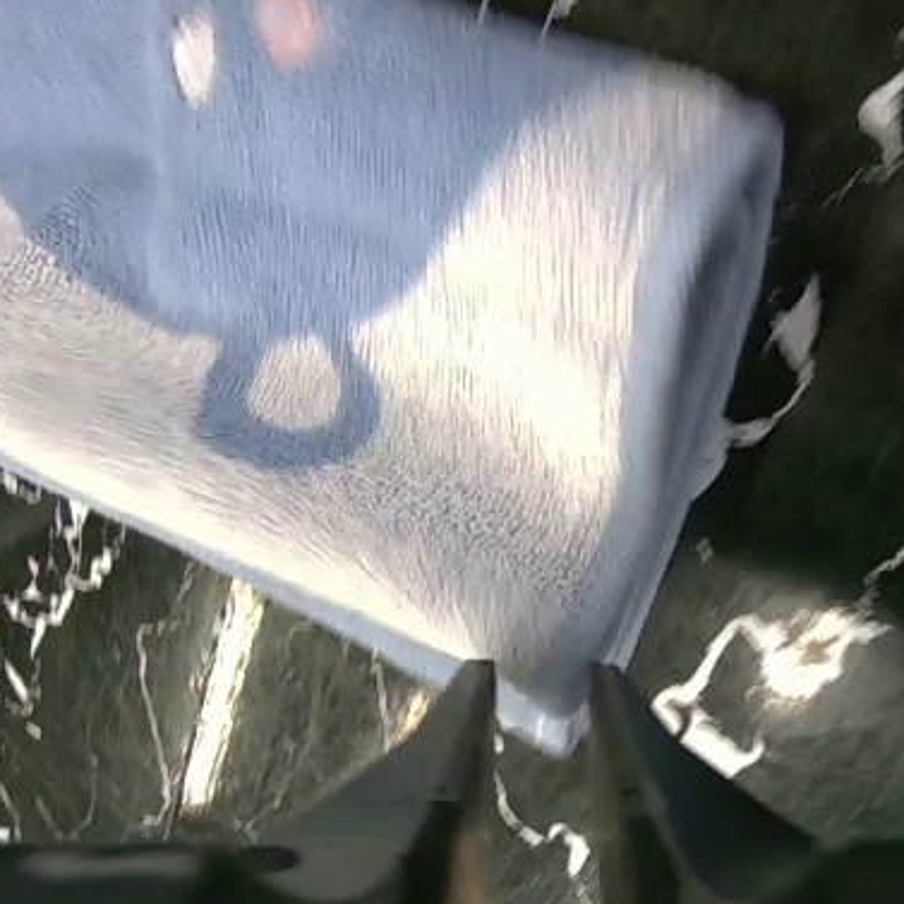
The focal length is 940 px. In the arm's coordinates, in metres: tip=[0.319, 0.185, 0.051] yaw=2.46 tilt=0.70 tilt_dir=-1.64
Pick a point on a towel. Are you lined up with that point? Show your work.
Towel: at (346, 281)
Going straight down, the gripper lands at: (587, 643)
Gap right in the picture: about -0.051 m
Gap up in the picture: about 0.061 m
Picture right, in the arm's axes = (cos(yaw), sin(yaw)) = (cos(2.46), sin(2.46)) = (-0.777, 0.630)
Picture up, in the arm's axes = (-sin(yaw), cos(yaw)) = (-0.630, -0.777)
Move = gap right * picture right + gap up * picture up = -0.051 * (-0.777, 0.630) + 0.061 * (-0.630, -0.777) = (0.001, -0.080) m
New position = tip + move = (0.319, 0.185) + (0.001, -0.080) = (0.320, 0.105) m
Distance to move = sqrt(0.001^2 + (-0.080)^2) = 0.080 m
Lined up (within 0.02 m)? 0.080 >= 0.02, so no
